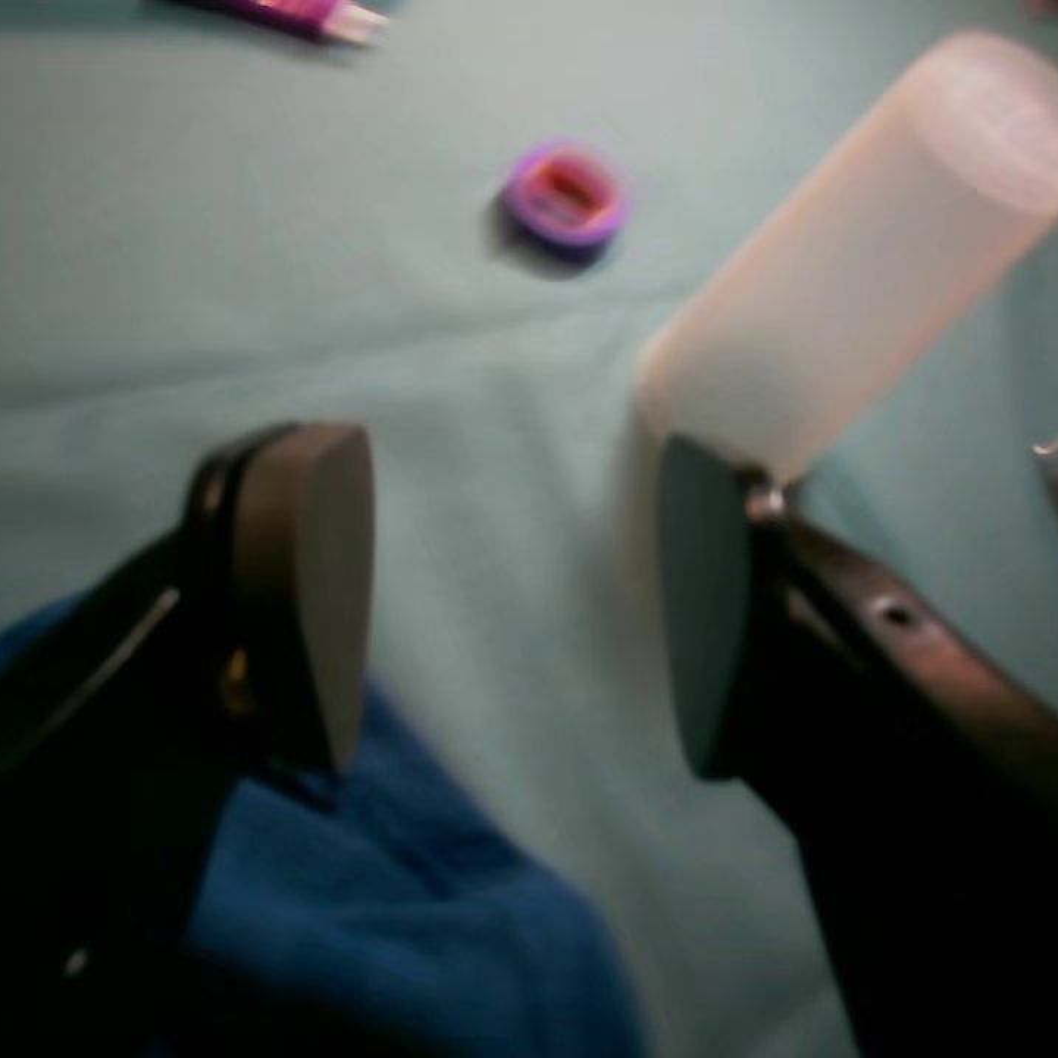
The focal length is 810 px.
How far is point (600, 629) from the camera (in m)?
0.26
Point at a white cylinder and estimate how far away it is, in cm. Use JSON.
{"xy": [960, 166], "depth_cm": 22.1}
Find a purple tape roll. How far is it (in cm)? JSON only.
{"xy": [562, 196], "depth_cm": 33.5}
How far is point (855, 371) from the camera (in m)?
0.27
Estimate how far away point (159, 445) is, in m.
0.23
